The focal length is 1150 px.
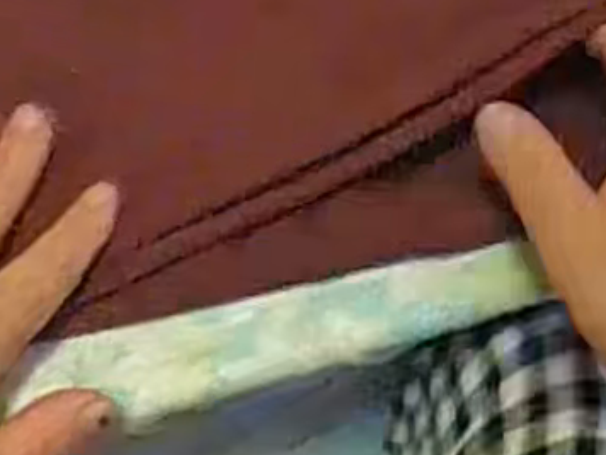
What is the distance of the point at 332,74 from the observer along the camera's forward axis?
1.369ft

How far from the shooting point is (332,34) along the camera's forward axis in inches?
16.67

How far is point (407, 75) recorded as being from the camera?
41.4 cm

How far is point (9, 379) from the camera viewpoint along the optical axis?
393 millimetres

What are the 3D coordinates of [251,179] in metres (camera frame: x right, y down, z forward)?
(-0.018, -0.017, 0.404)

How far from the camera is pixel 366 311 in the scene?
41.3cm

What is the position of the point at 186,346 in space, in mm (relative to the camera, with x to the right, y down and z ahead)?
(-40, 41, 402)

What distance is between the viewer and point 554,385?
432 millimetres

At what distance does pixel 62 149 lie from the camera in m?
0.40

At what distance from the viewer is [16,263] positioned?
0.39 m

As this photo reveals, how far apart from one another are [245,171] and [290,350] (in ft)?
0.21

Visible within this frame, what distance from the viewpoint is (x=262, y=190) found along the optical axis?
0.41 m

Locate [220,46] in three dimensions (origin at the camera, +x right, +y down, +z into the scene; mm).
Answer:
(-31, -67, 422)
